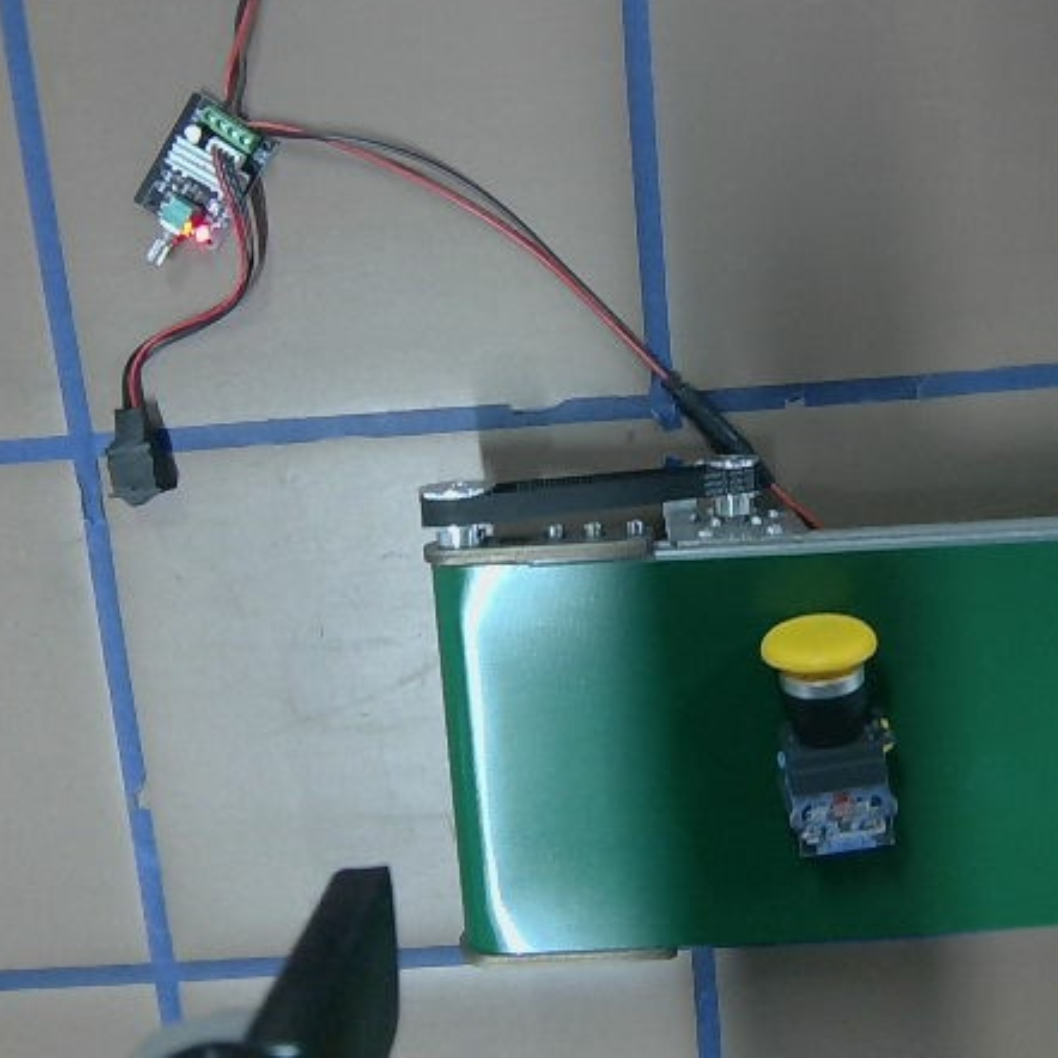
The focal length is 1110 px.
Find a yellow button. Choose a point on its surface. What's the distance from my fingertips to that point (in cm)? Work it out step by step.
Where the fingertips would meet: at (724, 886), depth ~ 16.0 cm
Yellow button: at (827, 645), depth ~ 37.9 cm
Forward = object depth - fingertip depth = 37.9 - 16.0 = 21.9 cm
Right of the fingertips ~ 5.2 cm
Down from the fingertips ~ -0.4 cm
Straight-line distance = sqrt(forward**2 + right**2 + down**2) = sqrt(21.9**2 + 5.2**2 + (-0.4)**2) = 22.5 cm
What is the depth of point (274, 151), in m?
0.43
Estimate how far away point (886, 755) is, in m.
0.40
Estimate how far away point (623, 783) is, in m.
0.40
